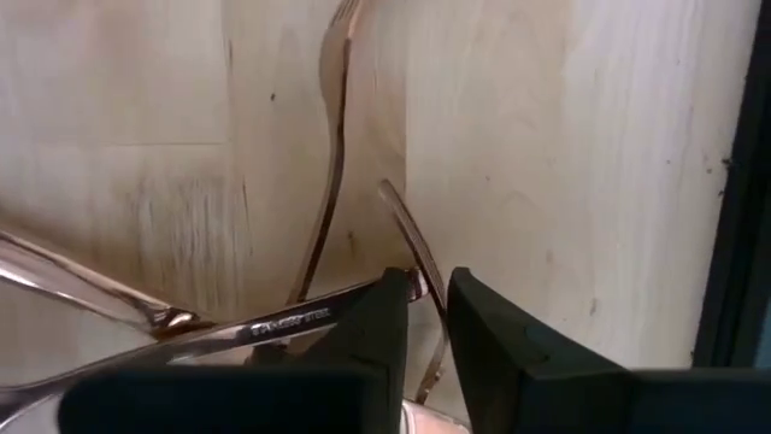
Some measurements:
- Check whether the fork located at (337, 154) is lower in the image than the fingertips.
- no
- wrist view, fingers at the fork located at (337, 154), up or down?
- up
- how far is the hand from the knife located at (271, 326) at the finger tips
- 0.044 metres
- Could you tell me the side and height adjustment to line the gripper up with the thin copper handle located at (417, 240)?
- 0.001 metres left, 0.009 metres up
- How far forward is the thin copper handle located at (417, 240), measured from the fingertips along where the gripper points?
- 0.011 metres
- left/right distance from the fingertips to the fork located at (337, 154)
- 0.024 metres left
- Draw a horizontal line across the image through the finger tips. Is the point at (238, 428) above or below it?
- below
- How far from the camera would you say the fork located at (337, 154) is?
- 0.109 metres
